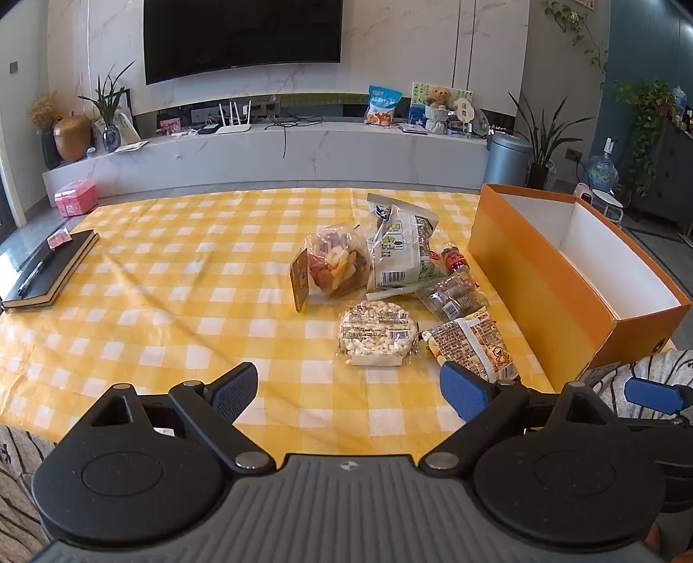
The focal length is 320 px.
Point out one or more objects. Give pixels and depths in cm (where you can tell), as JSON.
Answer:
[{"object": "desk", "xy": [173, 269], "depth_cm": 42.4}, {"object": "red label", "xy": [455, 260], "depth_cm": 41.5}, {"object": "dark notebook", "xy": [50, 271]}, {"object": "barcode", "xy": [393, 276], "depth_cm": 35.1}]

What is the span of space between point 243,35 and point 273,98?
45.4 cm

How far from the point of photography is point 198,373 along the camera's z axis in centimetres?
28.8

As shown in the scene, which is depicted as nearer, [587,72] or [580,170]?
[587,72]

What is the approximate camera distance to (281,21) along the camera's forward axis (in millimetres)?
1262

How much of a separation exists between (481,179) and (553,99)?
891mm

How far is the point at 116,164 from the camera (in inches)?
61.53

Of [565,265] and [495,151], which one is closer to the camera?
[565,265]

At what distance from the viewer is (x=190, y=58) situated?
133.7cm

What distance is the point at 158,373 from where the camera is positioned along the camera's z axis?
28.4cm

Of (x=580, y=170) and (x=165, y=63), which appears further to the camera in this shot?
(x=580, y=170)

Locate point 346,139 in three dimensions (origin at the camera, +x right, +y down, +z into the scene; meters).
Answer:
(-0.017, -0.808, 1.600)

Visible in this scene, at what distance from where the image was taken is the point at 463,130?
1.666 meters

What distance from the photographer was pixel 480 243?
0.445 m

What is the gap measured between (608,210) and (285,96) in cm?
217.5

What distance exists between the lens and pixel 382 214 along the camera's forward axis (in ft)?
1.152

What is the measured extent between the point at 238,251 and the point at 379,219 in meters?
0.229

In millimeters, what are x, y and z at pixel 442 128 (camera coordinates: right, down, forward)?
(537, -934, 1653)
